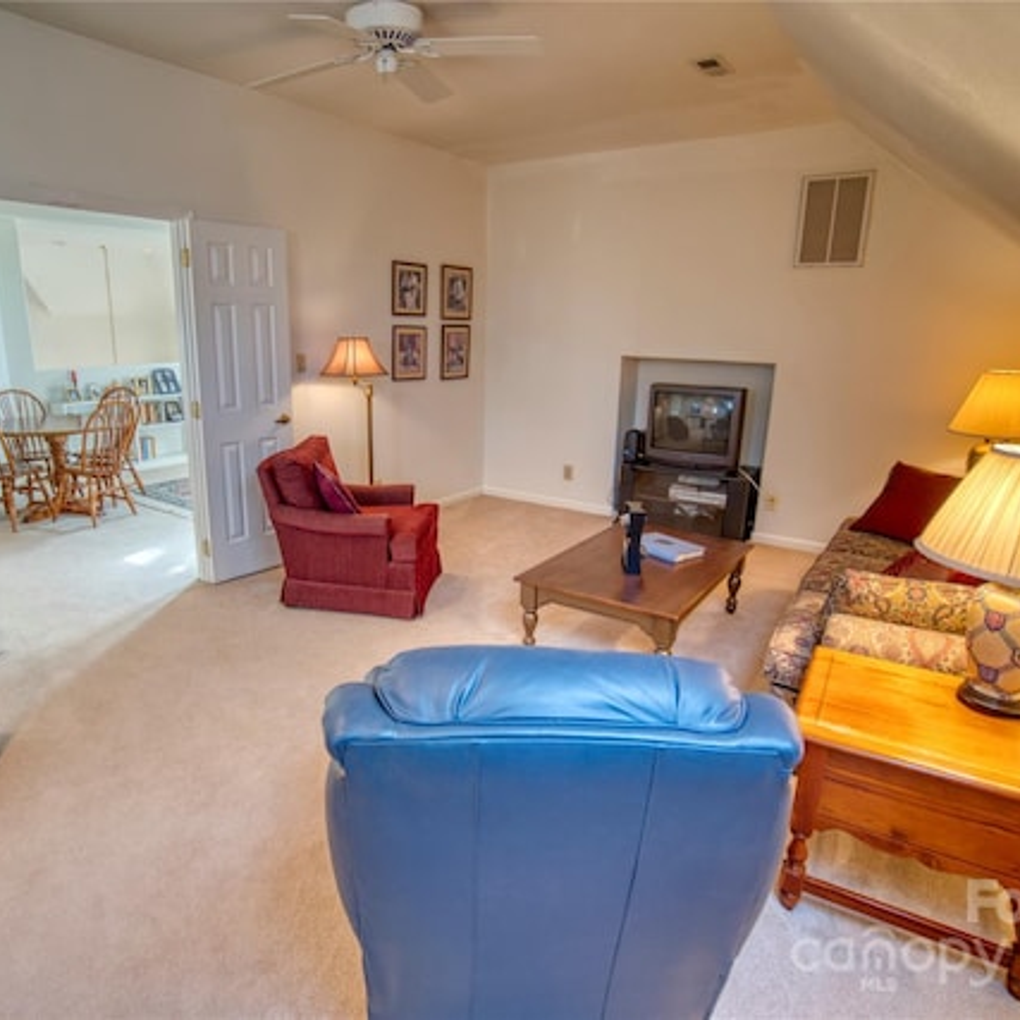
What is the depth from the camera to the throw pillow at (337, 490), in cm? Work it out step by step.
Edges: (313, 464), (352, 513)
True span across the line of sight ≈ 33.6 cm
Apparent span = √((352 - 313)² + (513 - 464)²) = 63 px
Focal length ≈ 690 px
Depth = focal length · true span / apparent span = 690 · 33.6 / 63 = 368.0 cm
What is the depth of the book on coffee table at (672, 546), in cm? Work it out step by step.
Edges: (642, 538), (703, 556)
True span across the line of sight ≈ 31.4 cm
Apparent span = √((703 - 642)² + (556 - 538)²) = 64 px
Depth = focal length · true span / apparent span = 690 · 31.4 / 64 = 338.5 cm
